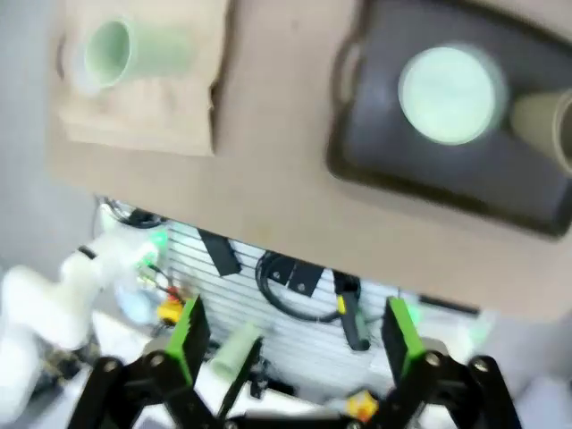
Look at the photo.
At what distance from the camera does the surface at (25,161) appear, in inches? Approx. 79.2 inches
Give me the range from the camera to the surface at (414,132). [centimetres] Approx. 39.9 centimetres
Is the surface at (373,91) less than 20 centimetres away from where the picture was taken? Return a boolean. False
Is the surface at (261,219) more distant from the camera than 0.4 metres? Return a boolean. True
